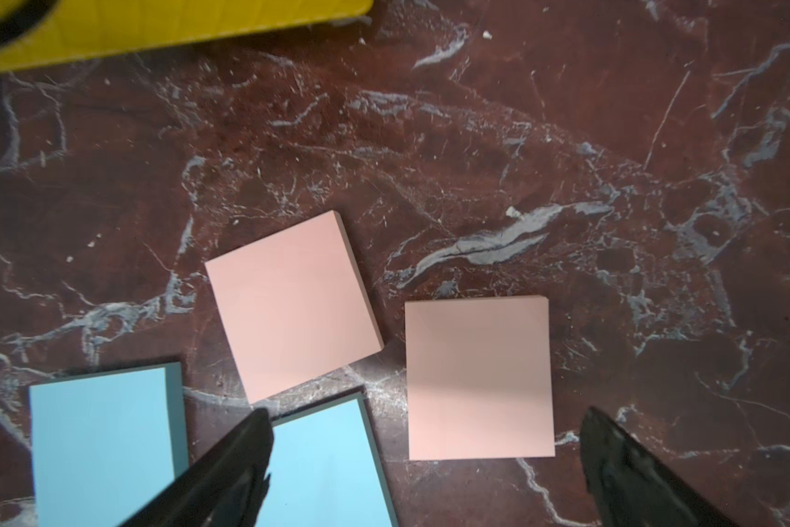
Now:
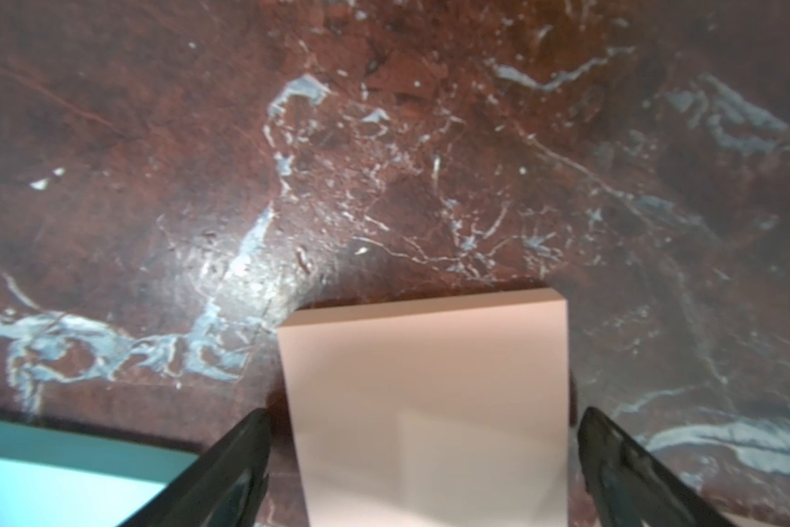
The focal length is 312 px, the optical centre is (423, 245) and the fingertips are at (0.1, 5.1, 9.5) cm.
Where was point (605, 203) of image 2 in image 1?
[339, 158]
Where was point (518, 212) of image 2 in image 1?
[302, 177]
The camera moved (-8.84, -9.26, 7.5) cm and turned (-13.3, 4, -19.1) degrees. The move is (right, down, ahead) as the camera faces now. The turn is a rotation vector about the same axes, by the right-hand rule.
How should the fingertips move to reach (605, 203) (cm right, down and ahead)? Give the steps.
Same point in image 1: (339, 158)
Lens distortion: small
Corrected for the turn = (339, 158) rotated by (13.3, -4, 19.1) degrees = (356, 41)
Disparity in x = 356 - 605 = -249 px
Pixels from centre = 356 - 423 = -67 px
Depth = (focal length × move right - pixels from centre × move ahead) / disparity = (312 × (-8.84) - (-67) × 7.5) / (-249) = (-2758.08 - (-502.5)) / (-249) = -2255.58 / (-249) = 9.1 cm
Right of the camera = (x - centre x) × depth / focal length = (605 - 423) × 9.1 / 312 = 5.3 cm
Down from the camera = (y - centre y) × depth / focal length = (203 - 245) × 9.1 / 312 = -1.2 cm
From the fingertips = (right, down, depth) - fingertips = (5.3, -1.2, 9.1) - (0.1, 5.1, 9.5) = (5.2, -6.3, -0.4) cm
Between the fingers? no
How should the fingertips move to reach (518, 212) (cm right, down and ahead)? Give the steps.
Same point in image 1: (302, 177)
Lens distortion: small
Corrected for the turn = (302, 177) rotated by (13.3, -4, 19.1) degrees = (309, 47)
Disparity in x = 309 - 518 = -209 px
Pixels from centre = 309 - 423 = -114 px
Depth = (focal length × move right - pixels from centre × move ahead) / disparity = (312 × (-8.84) - (-114) × 7.5) / (-209) = (-2758.08 - (-855)) / (-209) = -1903.08 / (-209) = 9.1 cm
Right of the camera = (x - centre x) × depth / focal length = (518 - 423) × 9.1 / 312 = 2.8 cm
Down from the camera = (y - centre y) × depth / focal length = (212 - 245) × 9.1 / 312 = -1.0 cm
From the fingertips = (right, down, depth) - fingertips = (2.8, -1.0, 9.1) - (0.1, 5.1, 9.5) = (2.7, -6.1, -0.4) cm
Between the fingers? no
